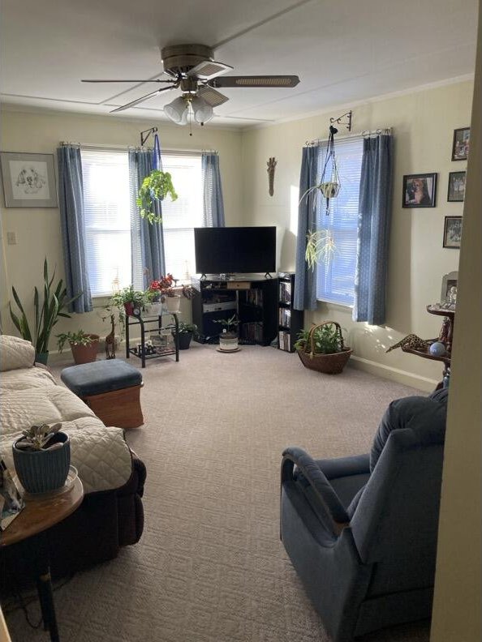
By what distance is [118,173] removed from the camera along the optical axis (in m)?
5.48

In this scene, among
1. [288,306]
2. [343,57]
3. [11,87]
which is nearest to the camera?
[343,57]

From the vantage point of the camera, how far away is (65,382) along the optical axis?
3.55 meters

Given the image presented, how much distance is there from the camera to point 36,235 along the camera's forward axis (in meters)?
5.03

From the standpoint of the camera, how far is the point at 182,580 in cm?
216

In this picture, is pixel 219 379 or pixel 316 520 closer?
pixel 316 520

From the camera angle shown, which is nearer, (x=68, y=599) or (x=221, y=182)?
(x=68, y=599)

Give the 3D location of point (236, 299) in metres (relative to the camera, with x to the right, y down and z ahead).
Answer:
(-0.05, -0.26, 6.13)

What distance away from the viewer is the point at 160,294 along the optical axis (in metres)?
5.34

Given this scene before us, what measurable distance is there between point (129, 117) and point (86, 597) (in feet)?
15.2

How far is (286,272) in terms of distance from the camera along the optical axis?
19.0 ft

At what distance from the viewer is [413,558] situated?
161cm

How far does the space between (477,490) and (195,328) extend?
16.7 ft

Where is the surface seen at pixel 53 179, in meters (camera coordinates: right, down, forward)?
(-1.87, -1.41, 5.03)

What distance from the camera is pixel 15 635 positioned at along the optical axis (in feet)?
6.16

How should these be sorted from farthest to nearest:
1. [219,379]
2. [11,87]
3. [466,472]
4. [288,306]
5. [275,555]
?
[288,306], [219,379], [11,87], [275,555], [466,472]

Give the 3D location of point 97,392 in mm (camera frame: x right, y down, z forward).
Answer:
(-975, 489, 3426)

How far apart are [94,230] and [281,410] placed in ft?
9.59

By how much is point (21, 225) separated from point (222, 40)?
300cm

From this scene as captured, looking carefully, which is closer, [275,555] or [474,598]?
[474,598]

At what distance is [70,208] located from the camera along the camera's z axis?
5.01 m

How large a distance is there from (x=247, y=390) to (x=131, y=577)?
2.39m

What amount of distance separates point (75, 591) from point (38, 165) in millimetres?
4093
